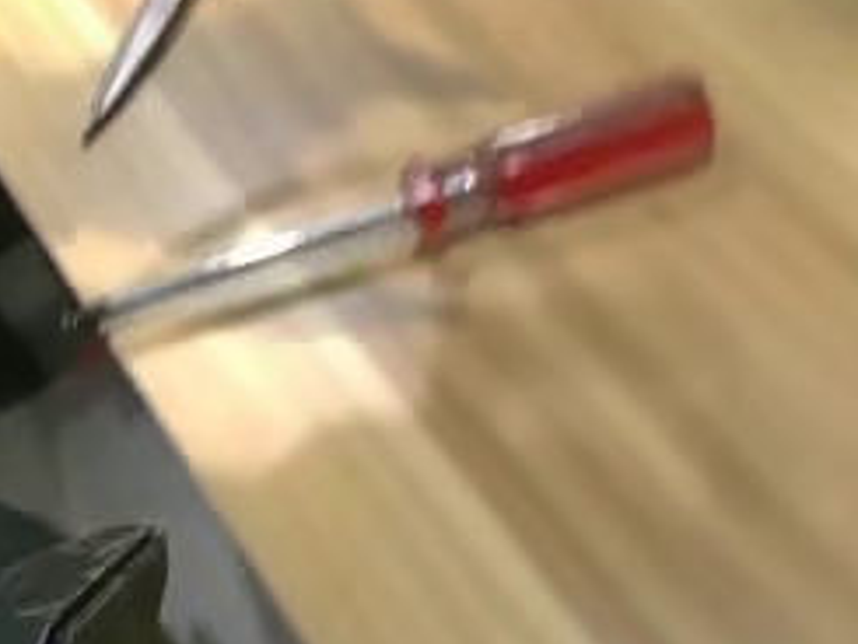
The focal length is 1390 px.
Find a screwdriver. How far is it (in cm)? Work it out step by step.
Pixel: (534, 169)
Edge pixels: (82, 323), (709, 112)
Apparent span = sqrt((709 - 82)^2 + (323 - 112)^2) = 662 px
Real span: about 17.9 cm
Distance = focal length * real span / apparent span = 1390 * 17.9 / 662 = 37.6 cm
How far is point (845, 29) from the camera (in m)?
0.390
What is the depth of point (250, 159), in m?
0.399
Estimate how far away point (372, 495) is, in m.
0.342
